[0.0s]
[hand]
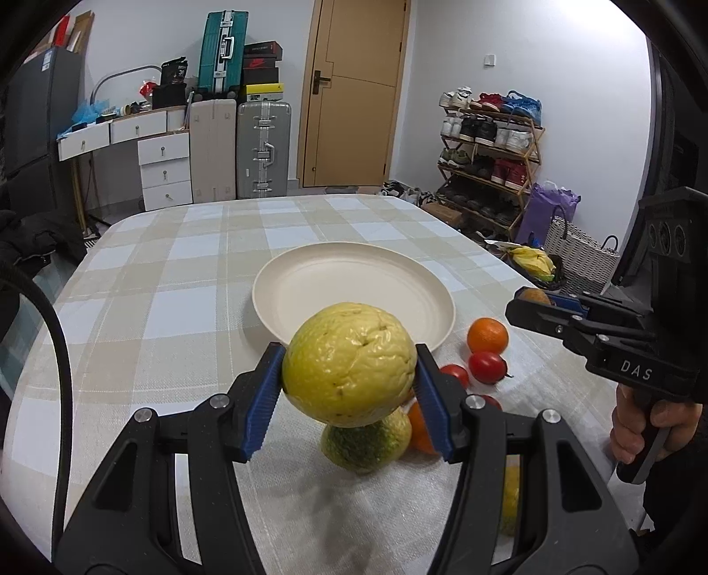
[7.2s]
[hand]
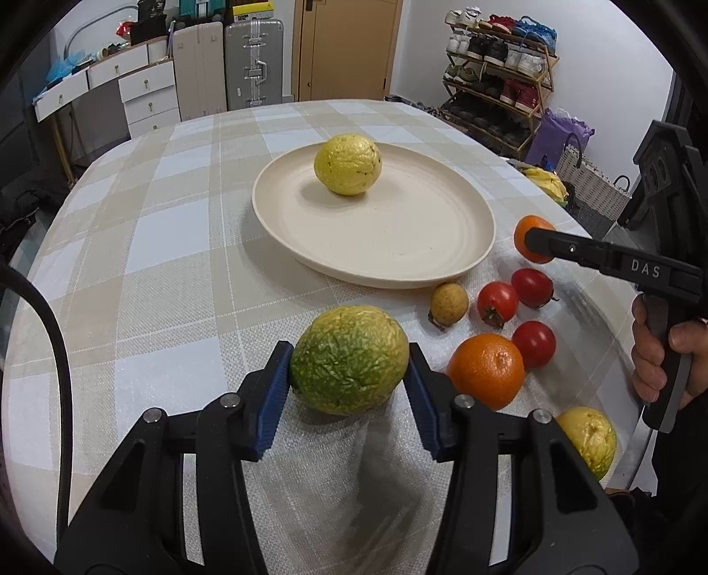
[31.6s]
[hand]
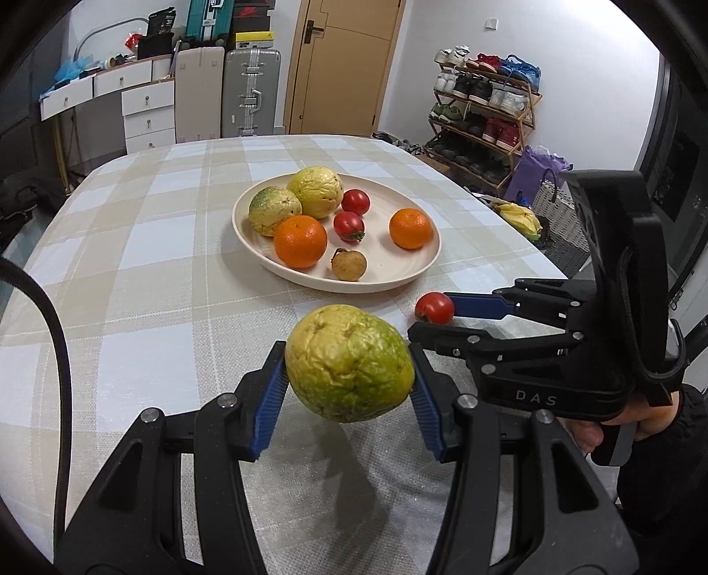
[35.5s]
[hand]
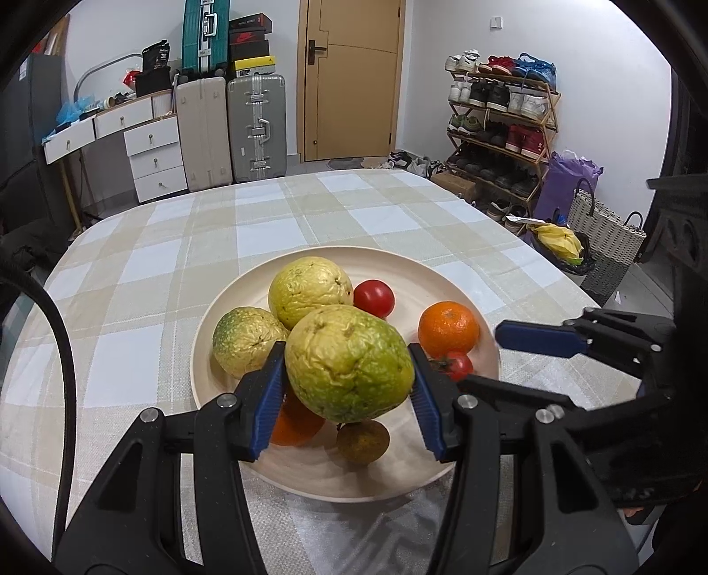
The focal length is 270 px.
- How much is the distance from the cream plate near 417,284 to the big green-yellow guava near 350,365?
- 14.0 cm
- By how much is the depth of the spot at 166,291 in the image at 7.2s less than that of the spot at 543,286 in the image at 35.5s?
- 10.0 cm
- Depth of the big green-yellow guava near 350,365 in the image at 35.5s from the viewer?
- 8.4 cm
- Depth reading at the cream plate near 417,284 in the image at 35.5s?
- 21.1 cm
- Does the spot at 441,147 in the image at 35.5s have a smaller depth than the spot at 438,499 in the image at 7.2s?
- no
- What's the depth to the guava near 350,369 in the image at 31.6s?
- 8.2 cm
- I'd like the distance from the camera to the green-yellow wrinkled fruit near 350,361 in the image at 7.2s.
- 9.2 cm
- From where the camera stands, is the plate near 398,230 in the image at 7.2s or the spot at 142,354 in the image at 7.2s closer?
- the spot at 142,354 in the image at 7.2s
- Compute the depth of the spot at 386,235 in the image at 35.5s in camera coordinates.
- 31.0 cm
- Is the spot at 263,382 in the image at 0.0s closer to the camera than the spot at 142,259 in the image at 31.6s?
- yes
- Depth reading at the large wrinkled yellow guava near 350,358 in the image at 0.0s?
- 8.3 cm
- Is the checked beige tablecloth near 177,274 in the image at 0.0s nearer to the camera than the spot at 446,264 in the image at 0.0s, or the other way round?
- the checked beige tablecloth near 177,274 in the image at 0.0s
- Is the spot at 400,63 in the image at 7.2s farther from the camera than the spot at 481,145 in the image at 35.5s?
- yes
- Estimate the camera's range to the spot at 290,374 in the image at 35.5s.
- 9.2 cm
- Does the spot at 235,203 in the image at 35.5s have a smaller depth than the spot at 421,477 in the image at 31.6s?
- no
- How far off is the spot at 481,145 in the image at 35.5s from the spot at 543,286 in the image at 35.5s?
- 172.1 cm
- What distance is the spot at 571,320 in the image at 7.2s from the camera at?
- 16.6 cm
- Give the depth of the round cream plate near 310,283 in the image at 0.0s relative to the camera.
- 29.8 cm
